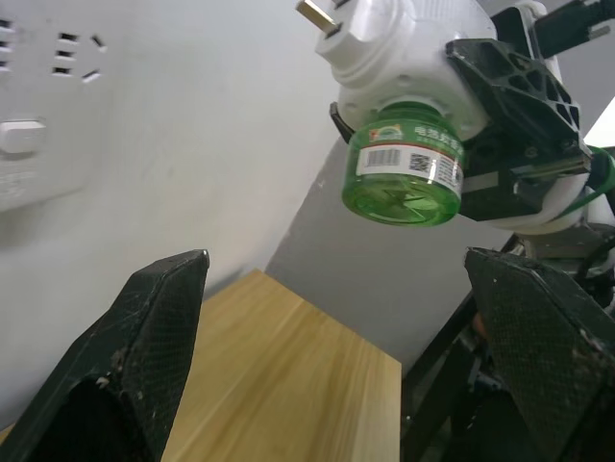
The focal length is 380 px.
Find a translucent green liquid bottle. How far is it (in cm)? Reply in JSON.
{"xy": [404, 177], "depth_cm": 11.7}
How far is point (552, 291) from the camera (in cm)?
7.1
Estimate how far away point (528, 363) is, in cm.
7.4
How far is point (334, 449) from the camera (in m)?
0.386
